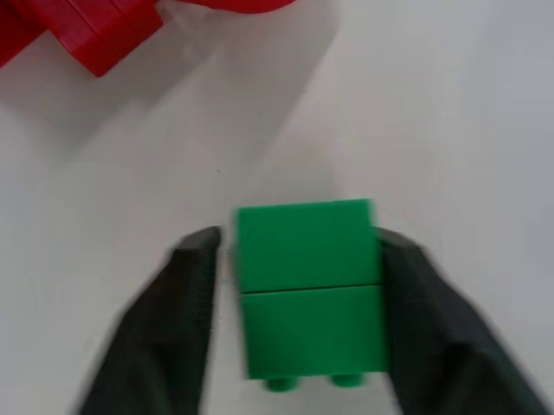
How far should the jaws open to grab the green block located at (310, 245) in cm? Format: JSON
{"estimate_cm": 2.0}
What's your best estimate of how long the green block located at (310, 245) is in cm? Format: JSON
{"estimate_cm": 3.4}
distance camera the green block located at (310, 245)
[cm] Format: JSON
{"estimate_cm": 8.1}
